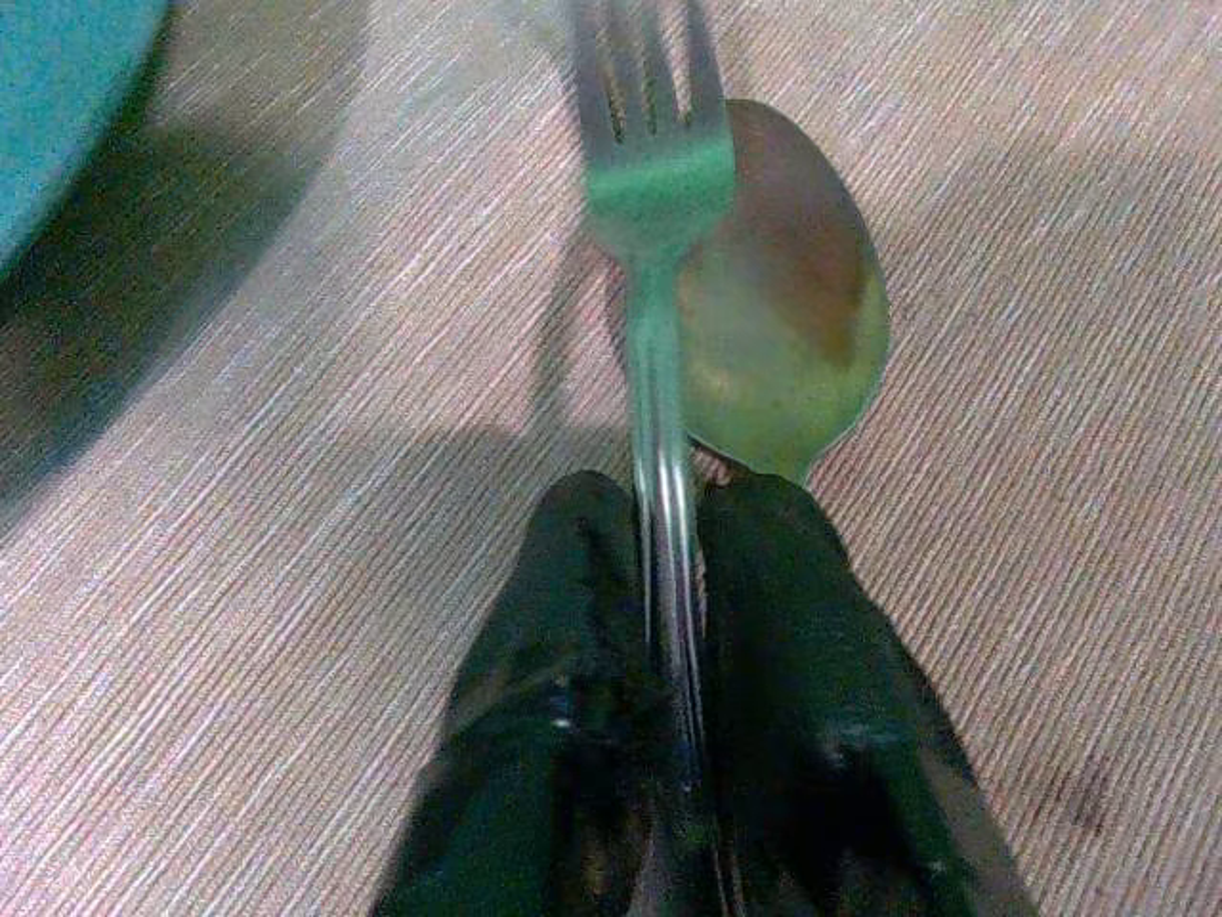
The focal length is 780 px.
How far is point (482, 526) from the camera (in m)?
0.106
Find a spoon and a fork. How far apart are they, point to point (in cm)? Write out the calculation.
Spoon: at (783, 297), depth ~ 11.0 cm
Fork: at (659, 167), depth ~ 12.0 cm
Gap across the image ~ 2.8 cm
Depth gap = 12.0 - 11.0 = 1.0 cm
Total distance = sqrt(gap across the image**2 + depth gap**2) = sqrt(2.8**2 + 1.0**2) = 3.0 cm
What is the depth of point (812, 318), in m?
0.108
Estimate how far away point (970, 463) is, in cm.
10.6
